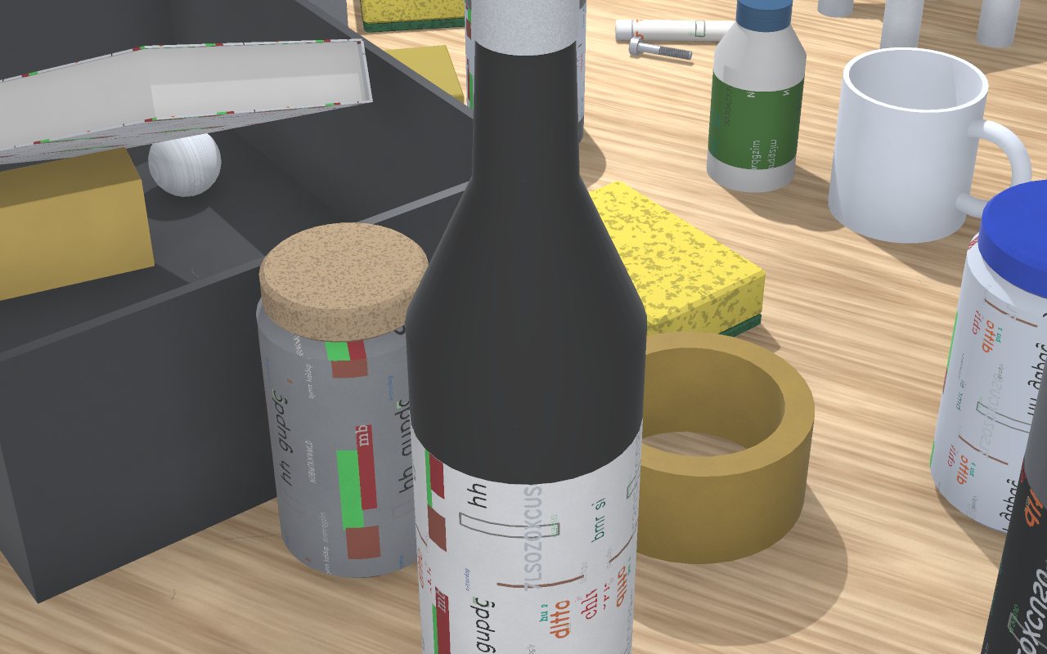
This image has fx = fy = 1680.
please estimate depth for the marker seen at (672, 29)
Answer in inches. ~43.5 in
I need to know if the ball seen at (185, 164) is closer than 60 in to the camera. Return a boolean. True
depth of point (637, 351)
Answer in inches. ~20.3 in
